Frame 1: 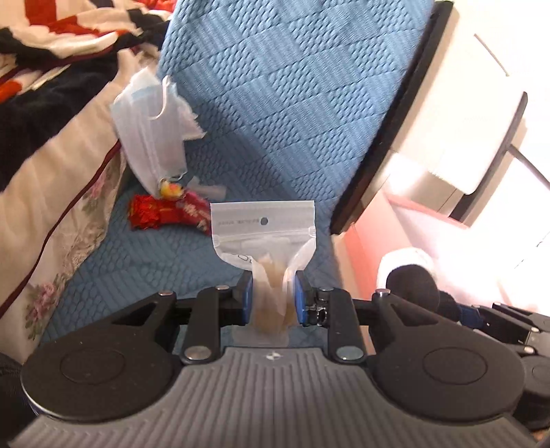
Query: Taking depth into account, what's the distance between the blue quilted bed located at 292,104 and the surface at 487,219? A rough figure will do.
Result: 60 cm
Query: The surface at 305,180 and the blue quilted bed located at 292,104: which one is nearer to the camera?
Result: The blue quilted bed located at 292,104
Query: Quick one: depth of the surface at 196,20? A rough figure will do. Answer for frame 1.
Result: 26 cm
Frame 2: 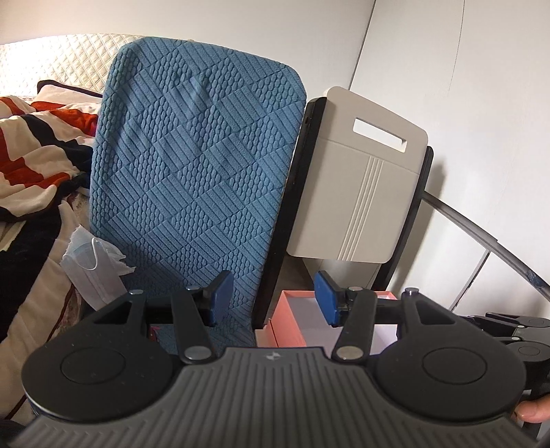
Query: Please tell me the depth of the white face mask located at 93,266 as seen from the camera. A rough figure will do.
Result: 35 cm
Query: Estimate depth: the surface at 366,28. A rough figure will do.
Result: 109 cm
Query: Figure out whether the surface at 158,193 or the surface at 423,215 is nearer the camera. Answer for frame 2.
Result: The surface at 158,193
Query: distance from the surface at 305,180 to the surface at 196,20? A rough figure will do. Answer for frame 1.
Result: 31 cm
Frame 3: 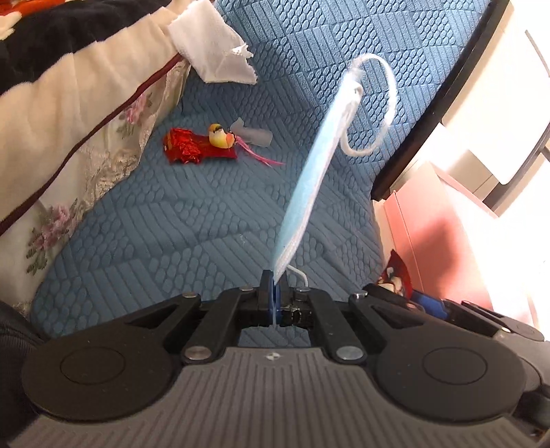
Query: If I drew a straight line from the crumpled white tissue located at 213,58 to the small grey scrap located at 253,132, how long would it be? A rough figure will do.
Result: 13 cm
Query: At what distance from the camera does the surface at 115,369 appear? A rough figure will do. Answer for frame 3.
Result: 5 cm
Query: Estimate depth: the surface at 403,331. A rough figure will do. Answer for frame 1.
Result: 6 cm
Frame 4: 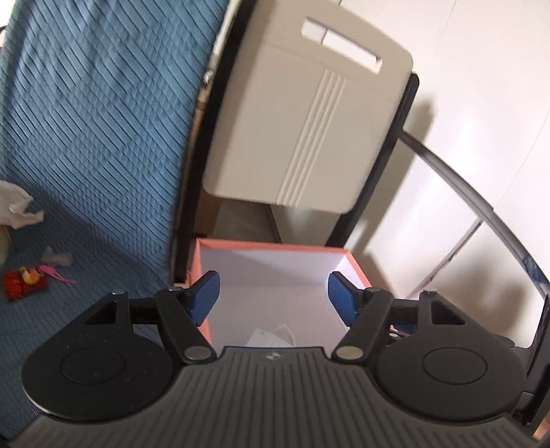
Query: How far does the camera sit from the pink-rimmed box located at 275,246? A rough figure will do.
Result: 45 cm
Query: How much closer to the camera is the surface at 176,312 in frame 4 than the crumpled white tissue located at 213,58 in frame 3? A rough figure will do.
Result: 20 cm
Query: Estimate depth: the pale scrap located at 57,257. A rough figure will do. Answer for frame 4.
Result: 34 cm
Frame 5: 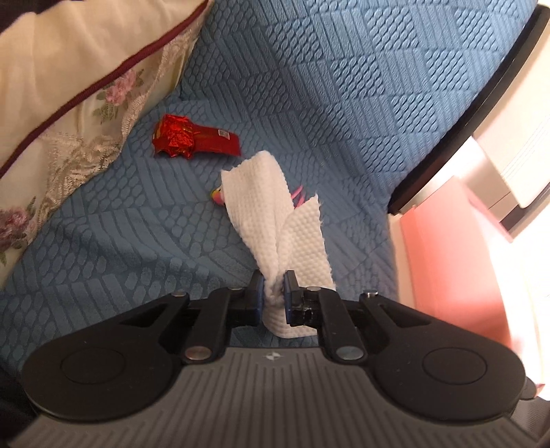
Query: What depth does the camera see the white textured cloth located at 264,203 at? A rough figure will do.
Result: 17 cm
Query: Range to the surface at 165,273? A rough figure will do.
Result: 18 cm
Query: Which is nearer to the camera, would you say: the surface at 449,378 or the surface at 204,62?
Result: The surface at 449,378
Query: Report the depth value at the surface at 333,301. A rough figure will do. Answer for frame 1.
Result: 9 cm
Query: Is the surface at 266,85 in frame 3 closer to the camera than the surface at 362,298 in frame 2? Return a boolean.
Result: False
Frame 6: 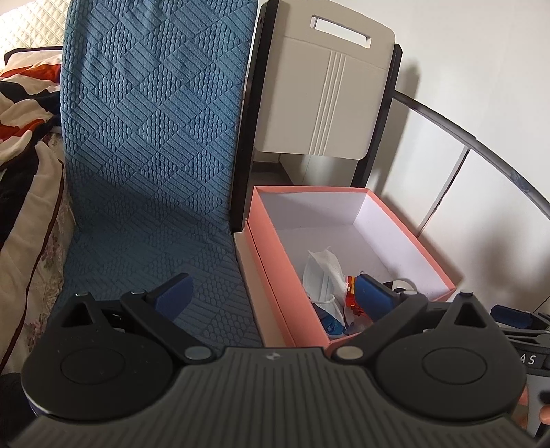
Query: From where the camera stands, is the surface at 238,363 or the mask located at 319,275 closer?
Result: The surface at 238,363
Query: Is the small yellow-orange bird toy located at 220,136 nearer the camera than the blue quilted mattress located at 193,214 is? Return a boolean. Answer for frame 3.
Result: False
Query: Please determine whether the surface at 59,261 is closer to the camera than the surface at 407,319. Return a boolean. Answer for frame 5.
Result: False
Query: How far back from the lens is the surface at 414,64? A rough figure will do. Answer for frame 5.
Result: 25 cm
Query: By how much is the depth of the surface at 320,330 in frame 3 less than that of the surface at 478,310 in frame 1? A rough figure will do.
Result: 7 cm
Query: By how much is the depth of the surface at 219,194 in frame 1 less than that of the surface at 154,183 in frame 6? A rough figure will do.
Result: 7 cm
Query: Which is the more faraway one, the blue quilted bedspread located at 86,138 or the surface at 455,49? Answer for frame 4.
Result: The surface at 455,49
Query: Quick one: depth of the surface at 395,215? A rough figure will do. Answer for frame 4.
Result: 55 cm
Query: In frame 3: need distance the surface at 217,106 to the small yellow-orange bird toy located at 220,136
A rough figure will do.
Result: 9 cm
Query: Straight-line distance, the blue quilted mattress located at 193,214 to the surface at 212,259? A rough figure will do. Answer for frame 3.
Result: 6 cm
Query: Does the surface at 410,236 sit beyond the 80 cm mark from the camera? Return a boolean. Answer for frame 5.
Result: False
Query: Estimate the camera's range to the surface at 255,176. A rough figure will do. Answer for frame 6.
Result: 144 cm
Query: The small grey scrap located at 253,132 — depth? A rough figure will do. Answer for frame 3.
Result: 37 cm
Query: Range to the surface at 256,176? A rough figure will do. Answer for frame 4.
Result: 40 cm
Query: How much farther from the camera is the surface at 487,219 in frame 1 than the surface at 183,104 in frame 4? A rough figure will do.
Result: 23 cm
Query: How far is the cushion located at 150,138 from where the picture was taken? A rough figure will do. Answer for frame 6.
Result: 42 cm
